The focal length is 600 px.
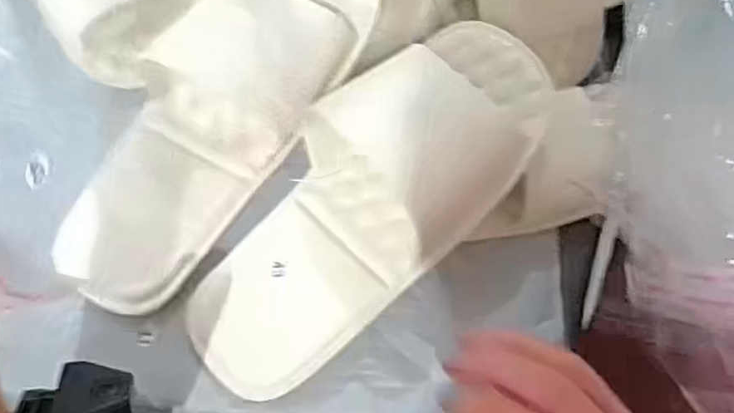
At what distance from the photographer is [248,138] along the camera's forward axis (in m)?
0.397

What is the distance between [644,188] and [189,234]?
286 millimetres

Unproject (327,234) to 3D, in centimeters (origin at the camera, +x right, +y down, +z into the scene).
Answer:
(-2.4, 1.7, 36.5)

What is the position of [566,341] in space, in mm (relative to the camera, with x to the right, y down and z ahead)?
(125, 84, 374)

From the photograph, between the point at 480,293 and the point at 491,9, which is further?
the point at 491,9

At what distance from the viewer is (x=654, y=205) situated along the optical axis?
36.5cm

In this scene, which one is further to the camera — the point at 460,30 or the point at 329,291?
the point at 460,30

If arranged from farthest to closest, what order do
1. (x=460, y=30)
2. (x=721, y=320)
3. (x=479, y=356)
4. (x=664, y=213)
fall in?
(x=460, y=30), (x=664, y=213), (x=721, y=320), (x=479, y=356)

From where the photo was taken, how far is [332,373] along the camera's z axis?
0.361m

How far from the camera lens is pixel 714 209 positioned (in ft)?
1.145

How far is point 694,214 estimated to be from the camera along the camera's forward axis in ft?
1.150

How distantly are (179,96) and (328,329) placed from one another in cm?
18.7

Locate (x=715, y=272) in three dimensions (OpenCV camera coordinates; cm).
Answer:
(19.1, 3.6, 32.8)

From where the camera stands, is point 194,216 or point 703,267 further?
point 194,216

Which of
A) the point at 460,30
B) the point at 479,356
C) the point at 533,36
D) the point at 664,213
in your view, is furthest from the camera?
the point at 533,36

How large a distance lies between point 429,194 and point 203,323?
15.5cm

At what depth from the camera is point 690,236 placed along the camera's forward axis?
1.126ft

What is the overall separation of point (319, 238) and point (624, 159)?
20.5 cm

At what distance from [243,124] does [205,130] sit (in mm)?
25

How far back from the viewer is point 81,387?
0.242 meters

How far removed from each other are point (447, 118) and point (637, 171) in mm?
137

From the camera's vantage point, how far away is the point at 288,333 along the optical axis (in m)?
0.350

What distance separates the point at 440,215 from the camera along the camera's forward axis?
35.1 cm
